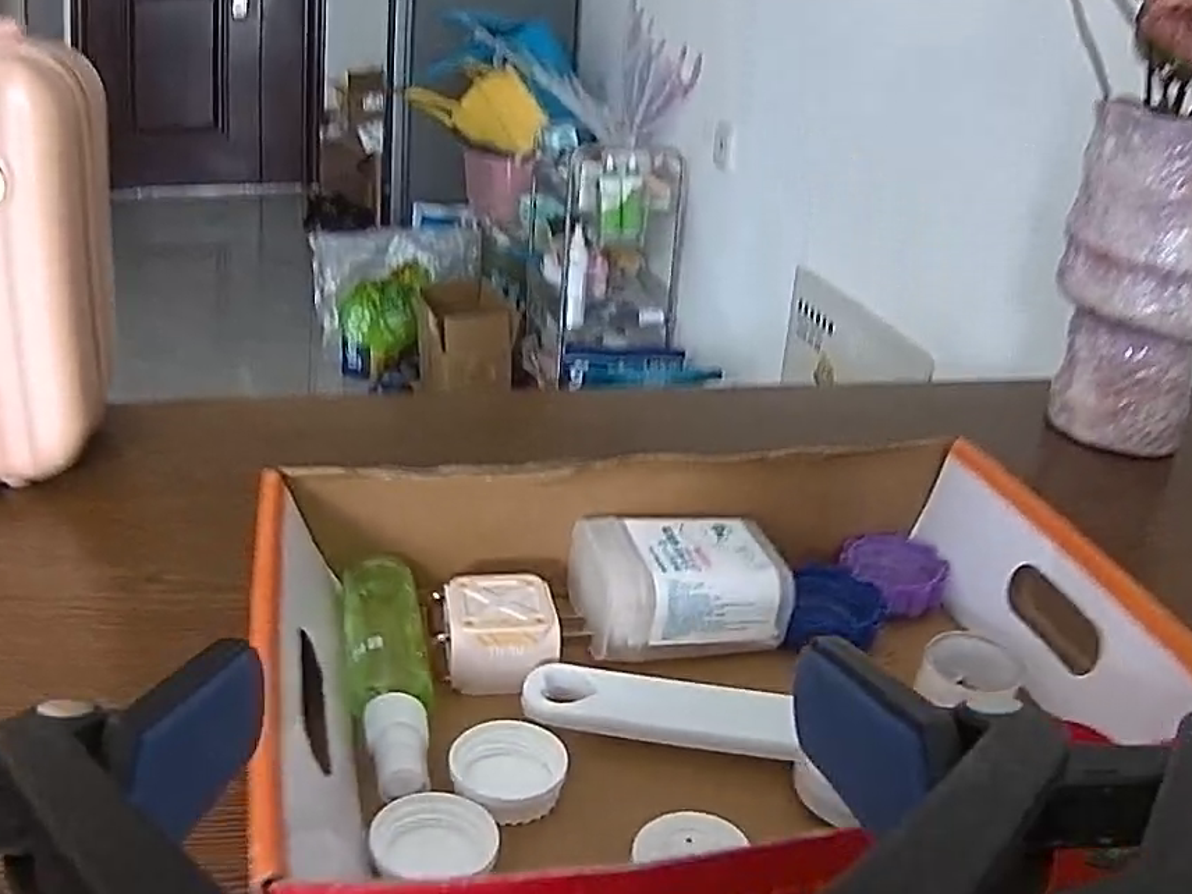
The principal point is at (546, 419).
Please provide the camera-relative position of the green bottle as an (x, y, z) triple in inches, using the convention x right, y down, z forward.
(-2.2, 3.3, 15.6)

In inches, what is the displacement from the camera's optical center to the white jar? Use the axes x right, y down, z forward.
(2.3, 2.6, 16.1)

